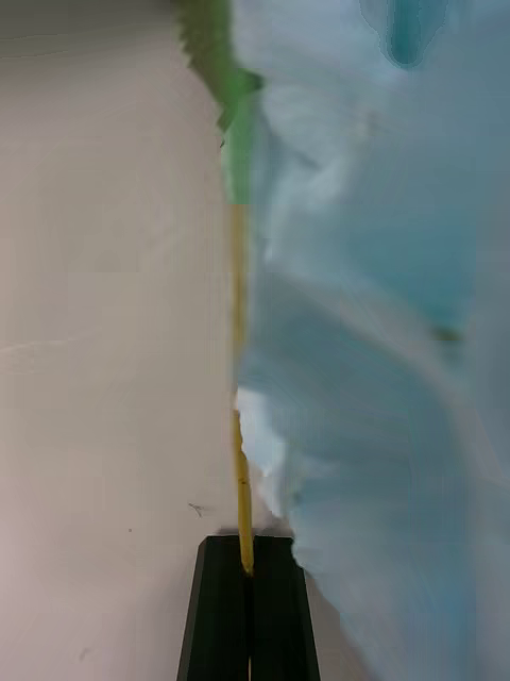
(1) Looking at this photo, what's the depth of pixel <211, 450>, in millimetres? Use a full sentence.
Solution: In this image, the depth of pixel <211, 450> is roughly 101 mm.
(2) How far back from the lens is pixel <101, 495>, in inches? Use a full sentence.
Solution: Looking through the camera, pixel <101, 495> is about 4.0 in away.
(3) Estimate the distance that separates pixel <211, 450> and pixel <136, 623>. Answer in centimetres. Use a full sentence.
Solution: distance from pixel <211, 450> to pixel <136, 623> is roughly 5.0 cm
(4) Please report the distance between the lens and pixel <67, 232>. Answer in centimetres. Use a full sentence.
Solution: In this image, the depth of pixel <67, 232> is roughly 9.5 cm.
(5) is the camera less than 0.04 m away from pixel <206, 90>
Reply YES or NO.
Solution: NO.
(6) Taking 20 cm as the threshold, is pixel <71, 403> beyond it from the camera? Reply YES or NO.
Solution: NO.
